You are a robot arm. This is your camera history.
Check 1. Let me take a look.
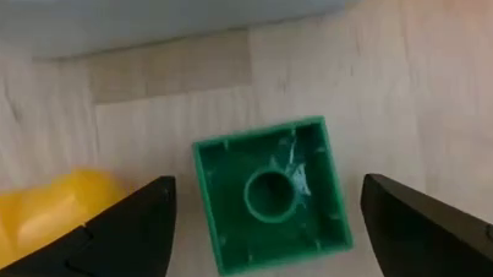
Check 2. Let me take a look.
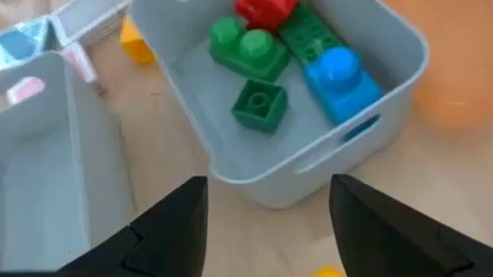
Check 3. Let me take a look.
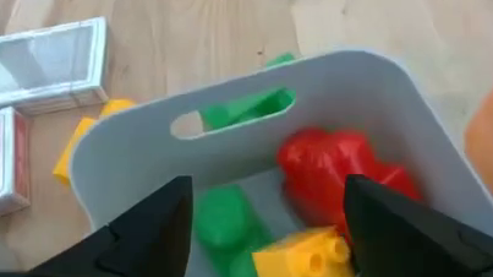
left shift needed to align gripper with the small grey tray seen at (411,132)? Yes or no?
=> No.
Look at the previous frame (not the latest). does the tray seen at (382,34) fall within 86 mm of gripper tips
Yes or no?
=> No.
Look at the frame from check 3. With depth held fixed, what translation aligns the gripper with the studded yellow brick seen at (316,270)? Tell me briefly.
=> 20 mm right and 42 mm down.
